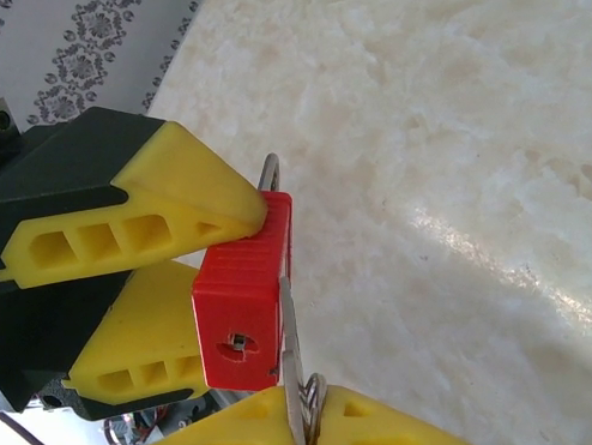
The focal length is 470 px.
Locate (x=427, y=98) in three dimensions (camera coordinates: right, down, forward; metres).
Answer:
(0.105, -0.098, 0.379)

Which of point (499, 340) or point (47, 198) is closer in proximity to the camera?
point (47, 198)

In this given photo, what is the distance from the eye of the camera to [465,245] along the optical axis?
1.099 feet

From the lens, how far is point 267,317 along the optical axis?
0.369 feet

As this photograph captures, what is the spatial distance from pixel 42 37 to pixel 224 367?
1.983 feet

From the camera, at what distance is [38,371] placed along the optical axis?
5.59 inches

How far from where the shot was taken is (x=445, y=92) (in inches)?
14.59

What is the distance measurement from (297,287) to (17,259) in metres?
0.316

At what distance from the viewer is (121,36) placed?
0.640 m

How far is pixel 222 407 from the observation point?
0.437 m

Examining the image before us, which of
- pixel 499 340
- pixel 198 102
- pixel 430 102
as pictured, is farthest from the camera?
pixel 198 102

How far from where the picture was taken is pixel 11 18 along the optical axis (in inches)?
21.75

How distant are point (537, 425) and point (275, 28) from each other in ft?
1.431

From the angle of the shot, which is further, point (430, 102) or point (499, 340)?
point (430, 102)

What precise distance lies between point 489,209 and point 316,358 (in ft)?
0.590

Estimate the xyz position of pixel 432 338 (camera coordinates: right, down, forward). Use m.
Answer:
(0.098, 0.083, 0.336)

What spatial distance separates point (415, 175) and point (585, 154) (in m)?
0.116

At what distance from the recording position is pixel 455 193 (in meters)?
0.348

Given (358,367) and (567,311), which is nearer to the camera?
(567,311)

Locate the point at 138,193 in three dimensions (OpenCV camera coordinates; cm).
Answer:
(-3.7, -0.7, 11.1)

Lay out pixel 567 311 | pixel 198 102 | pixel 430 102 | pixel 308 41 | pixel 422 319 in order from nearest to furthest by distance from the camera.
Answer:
pixel 567 311 < pixel 422 319 < pixel 430 102 < pixel 308 41 < pixel 198 102

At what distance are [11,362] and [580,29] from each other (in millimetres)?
373

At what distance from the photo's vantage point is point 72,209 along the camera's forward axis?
0.109 metres
